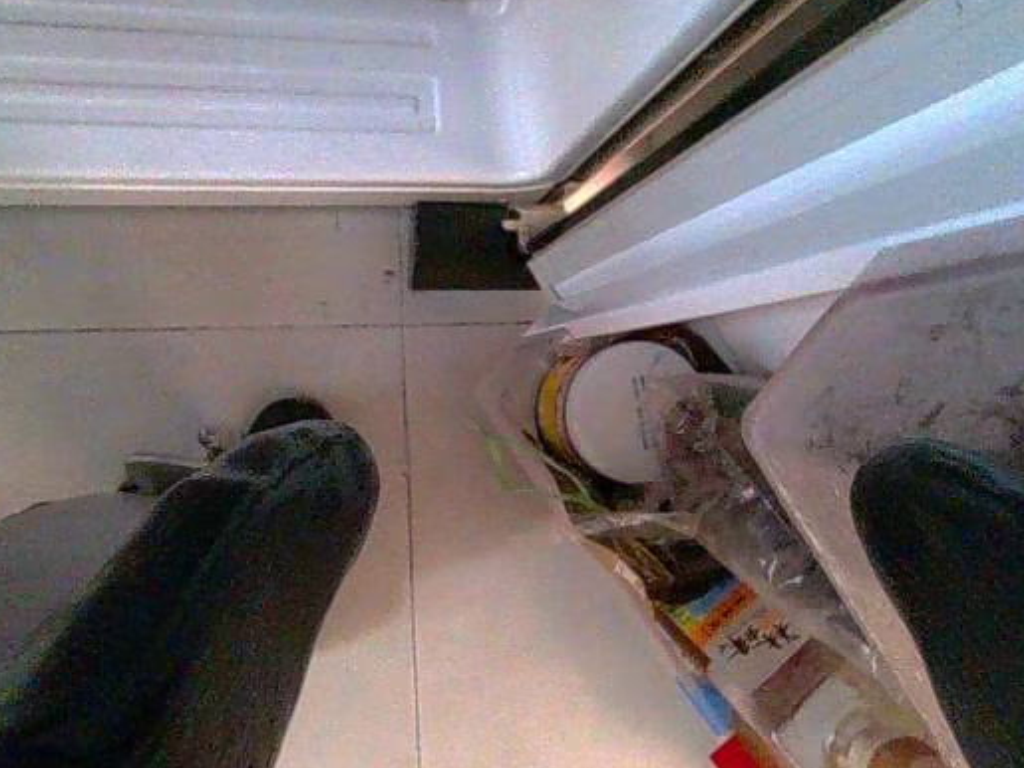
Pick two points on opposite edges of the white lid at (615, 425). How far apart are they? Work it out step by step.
Physical size ≈ 7.5 cm
Edge pixels: (600, 473), (642, 342)
Size in pixels = sqrt((642 - 600)^2 + (473 - 342)^2) = 138 px
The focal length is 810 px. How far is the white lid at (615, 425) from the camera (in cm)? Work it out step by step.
Depth = focal length * physical size / size in pixels = 810 * 7.5 / 138 = 44.0 cm
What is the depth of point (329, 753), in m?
0.62
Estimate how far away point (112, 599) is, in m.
0.06
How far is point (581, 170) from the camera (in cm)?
48.0
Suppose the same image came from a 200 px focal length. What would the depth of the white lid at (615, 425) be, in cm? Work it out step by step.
Depth = focal length * physical size / size in pixels = 200 * 7.5 / 138 = 10.9 cm
